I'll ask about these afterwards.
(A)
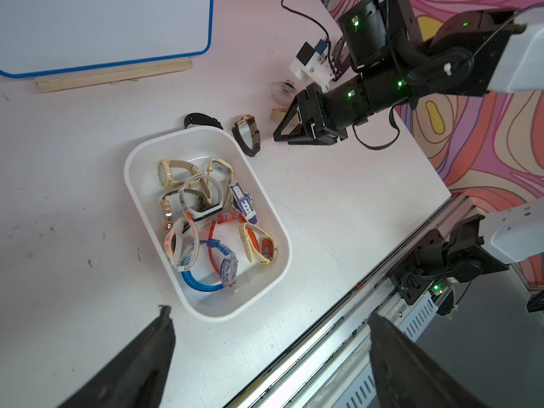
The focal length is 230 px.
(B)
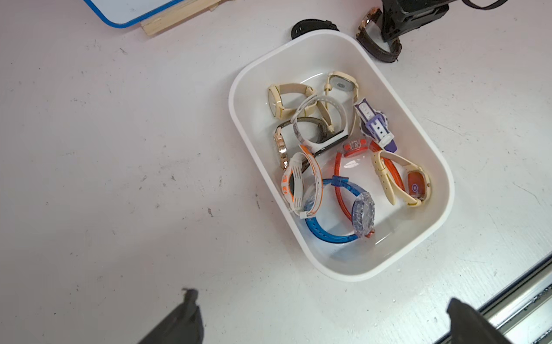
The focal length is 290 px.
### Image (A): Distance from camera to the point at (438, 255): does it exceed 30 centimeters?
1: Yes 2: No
1: Yes

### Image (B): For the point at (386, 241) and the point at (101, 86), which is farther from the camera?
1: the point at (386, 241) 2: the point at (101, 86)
2: the point at (101, 86)

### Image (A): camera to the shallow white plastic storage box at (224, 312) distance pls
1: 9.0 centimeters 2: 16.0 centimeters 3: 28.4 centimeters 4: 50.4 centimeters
3: 28.4 centimeters

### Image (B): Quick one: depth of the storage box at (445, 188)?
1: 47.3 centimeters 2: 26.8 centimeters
2: 26.8 centimeters

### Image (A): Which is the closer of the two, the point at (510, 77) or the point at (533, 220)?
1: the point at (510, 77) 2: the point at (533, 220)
1: the point at (510, 77)

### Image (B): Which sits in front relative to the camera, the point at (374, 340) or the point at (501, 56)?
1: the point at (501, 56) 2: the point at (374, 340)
2: the point at (374, 340)

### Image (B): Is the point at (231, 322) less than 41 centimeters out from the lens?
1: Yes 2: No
1: Yes

